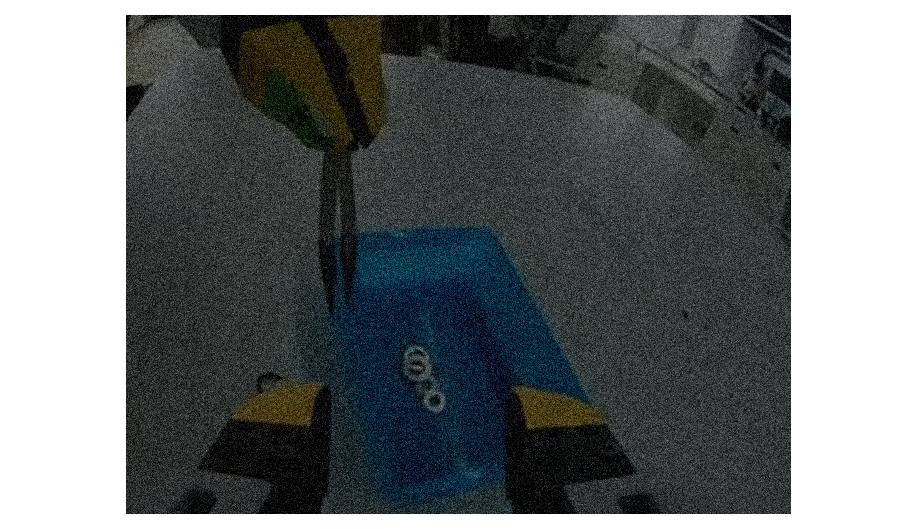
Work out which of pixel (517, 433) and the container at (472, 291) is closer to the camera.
Of pixel (517, 433) and the container at (472, 291), nearest the camera position is pixel (517, 433).
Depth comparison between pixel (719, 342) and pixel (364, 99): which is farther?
Looking at pixel (719, 342) and pixel (364, 99), the one further back is pixel (719, 342).
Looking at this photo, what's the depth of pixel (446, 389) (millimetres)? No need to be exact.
Pixel (446, 389) has a depth from the camera of 242 millimeters.
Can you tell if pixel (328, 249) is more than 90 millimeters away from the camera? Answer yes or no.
yes
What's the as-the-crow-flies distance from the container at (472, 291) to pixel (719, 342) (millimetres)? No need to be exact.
The Euclidean distance from the container at (472, 291) to pixel (719, 342) measures 294 millimeters.
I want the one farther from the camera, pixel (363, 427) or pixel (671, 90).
Between pixel (671, 90) and pixel (363, 427), the one that lies farther from the camera is pixel (671, 90).
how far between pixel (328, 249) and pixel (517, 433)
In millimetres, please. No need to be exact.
Pixel (328, 249) and pixel (517, 433) are 105 millimeters apart.
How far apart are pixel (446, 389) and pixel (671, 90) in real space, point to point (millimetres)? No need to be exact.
The vector from pixel (446, 389) to pixel (671, 90) has a length of 3301 millimeters.
